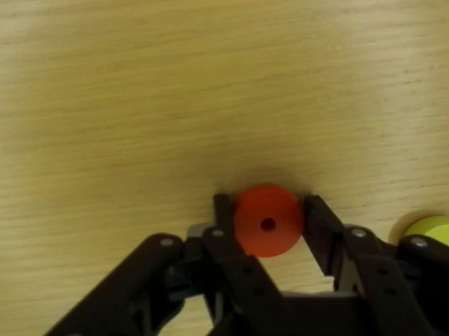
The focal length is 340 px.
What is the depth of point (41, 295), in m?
0.180
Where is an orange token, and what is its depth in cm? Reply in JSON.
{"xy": [267, 206], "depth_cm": 15.4}
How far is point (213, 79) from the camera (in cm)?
15.1
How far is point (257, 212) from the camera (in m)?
0.154
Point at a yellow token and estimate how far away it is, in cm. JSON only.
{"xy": [440, 227], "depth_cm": 17.0}
